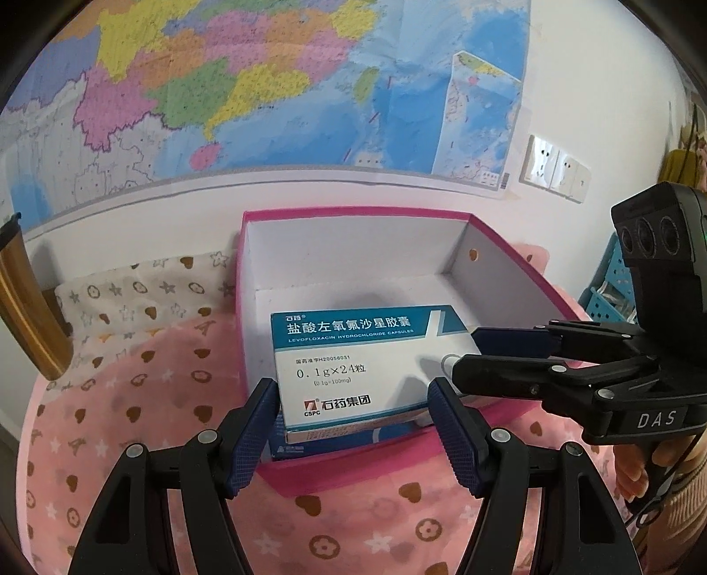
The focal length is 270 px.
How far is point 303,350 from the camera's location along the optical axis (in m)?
0.124

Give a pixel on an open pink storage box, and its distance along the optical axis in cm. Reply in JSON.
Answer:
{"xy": [354, 217], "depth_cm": 29.0}

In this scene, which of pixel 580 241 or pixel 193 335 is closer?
pixel 193 335

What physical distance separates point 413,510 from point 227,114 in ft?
1.310

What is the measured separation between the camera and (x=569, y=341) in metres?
0.131

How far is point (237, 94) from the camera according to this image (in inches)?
7.48

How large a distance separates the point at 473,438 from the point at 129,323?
384 mm

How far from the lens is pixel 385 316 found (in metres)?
0.149

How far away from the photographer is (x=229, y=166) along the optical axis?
24.1cm

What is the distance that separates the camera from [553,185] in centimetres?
36.5

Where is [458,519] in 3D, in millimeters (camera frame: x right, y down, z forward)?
(84, 168, 160)

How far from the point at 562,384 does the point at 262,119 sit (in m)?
0.318

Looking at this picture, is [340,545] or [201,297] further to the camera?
[201,297]

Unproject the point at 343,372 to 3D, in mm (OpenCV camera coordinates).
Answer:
(-5, 27, 120)

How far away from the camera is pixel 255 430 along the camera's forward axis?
0.083m

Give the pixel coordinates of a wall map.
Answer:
(265, 80)

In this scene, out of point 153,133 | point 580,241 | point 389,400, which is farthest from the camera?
point 580,241

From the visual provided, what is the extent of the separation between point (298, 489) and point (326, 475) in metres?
0.039

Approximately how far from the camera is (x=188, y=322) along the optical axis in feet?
0.934

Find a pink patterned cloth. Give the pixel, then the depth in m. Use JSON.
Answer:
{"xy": [133, 398], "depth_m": 0.193}
